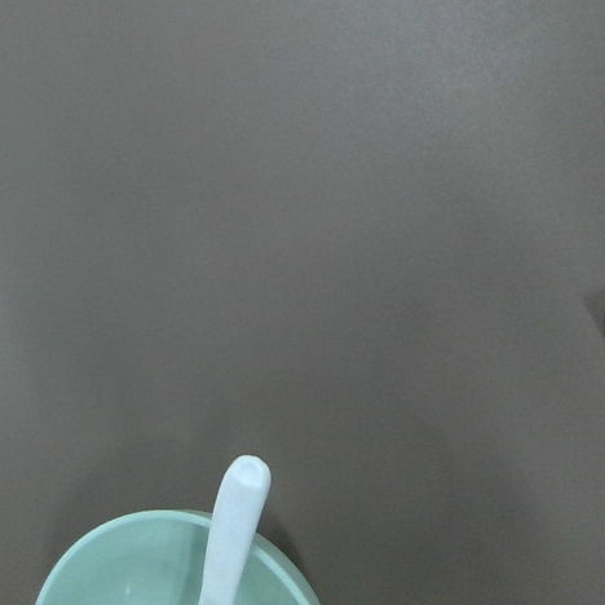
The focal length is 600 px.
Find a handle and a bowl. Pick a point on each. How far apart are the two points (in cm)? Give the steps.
Handle: pixel (246, 482), depth ≈ 21.2 cm
Bowl: pixel (142, 559), depth ≈ 26.1 cm
Offset in the image plane ≈ 6.6 cm
Depth offset = 26.1 - 21.2 = 4.9 cm
Total distance = √(offset in the image plane² + depth offset²) = √(6.6² + 4.9²) = 8.2 cm
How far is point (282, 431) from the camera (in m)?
0.28
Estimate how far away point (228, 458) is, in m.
0.29
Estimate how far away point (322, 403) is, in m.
0.28
